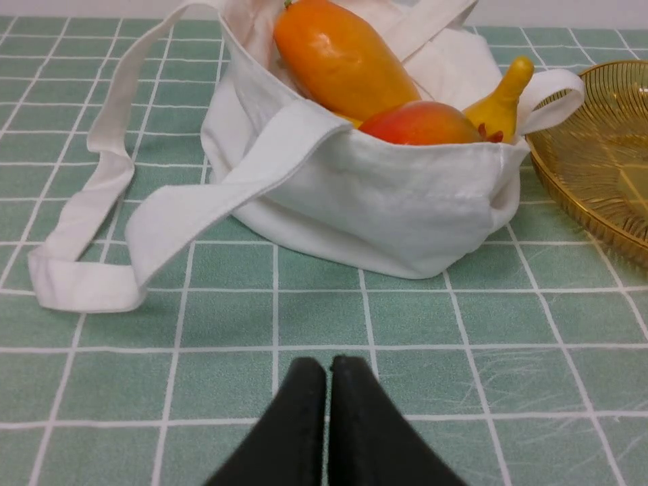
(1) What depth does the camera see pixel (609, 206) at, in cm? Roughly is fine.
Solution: 39 centimetres
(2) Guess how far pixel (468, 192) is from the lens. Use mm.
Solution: 276 millimetres
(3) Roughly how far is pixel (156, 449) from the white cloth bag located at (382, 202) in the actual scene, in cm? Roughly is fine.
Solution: 14 centimetres
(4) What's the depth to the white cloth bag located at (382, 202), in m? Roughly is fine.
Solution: 0.28 metres
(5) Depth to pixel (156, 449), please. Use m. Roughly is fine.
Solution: 0.25 metres
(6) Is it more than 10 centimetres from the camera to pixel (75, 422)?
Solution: yes
